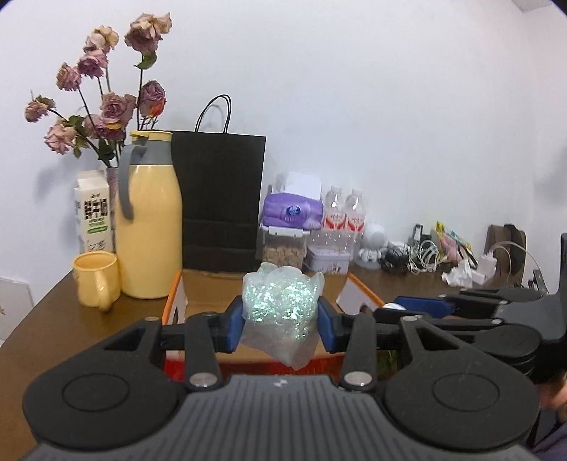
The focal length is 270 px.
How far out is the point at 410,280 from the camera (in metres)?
0.70

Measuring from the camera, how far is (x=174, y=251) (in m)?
0.48

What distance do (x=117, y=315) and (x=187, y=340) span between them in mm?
410

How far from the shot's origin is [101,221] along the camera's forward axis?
483mm

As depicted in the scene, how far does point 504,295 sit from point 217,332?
24.2cm

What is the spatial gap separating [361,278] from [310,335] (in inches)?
23.55

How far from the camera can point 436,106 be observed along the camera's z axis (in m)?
0.74

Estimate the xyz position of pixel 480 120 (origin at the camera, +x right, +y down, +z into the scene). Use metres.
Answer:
(0.829, -0.486, 0.794)

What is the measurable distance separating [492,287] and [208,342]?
94.7cm

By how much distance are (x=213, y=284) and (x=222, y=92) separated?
1.601ft

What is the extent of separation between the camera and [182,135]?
0.53 metres

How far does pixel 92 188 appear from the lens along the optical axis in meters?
0.45

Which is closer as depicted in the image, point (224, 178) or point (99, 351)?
point (99, 351)

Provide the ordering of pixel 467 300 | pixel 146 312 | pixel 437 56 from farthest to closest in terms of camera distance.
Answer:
1. pixel 437 56
2. pixel 146 312
3. pixel 467 300

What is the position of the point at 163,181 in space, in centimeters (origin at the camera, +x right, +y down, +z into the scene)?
(-21.1, -10.0, 43.4)

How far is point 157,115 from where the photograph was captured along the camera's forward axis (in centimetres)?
40.1

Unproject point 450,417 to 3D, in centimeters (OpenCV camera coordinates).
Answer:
(3.7, 4.0, 3.9)

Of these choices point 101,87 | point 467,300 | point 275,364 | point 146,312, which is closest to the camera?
point 467,300

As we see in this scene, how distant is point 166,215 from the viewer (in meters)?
0.44

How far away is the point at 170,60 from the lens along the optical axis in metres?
0.55

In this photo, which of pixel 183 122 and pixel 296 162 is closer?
pixel 183 122

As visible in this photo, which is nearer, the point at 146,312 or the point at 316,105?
the point at 146,312

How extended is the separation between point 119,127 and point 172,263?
0.29 meters
